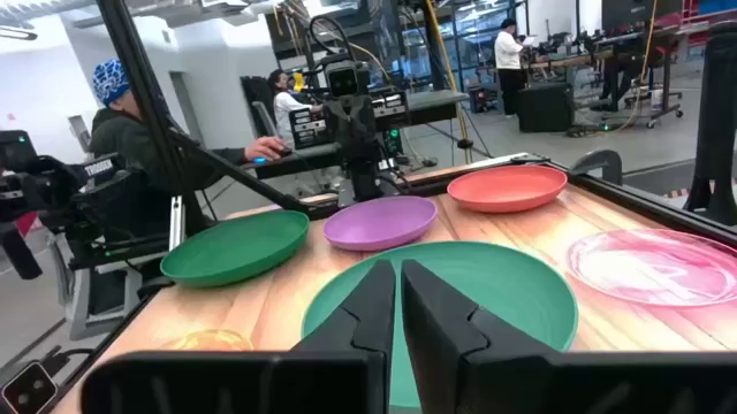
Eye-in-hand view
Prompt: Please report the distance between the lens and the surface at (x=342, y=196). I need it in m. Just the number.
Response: 0.802

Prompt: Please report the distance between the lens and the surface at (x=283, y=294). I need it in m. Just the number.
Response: 0.508

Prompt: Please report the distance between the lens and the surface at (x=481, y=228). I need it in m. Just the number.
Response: 0.583

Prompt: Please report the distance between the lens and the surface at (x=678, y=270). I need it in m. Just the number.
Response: 0.392

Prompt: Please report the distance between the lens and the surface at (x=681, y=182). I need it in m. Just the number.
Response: 2.538

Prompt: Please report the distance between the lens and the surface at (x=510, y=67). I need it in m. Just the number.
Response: 4.496

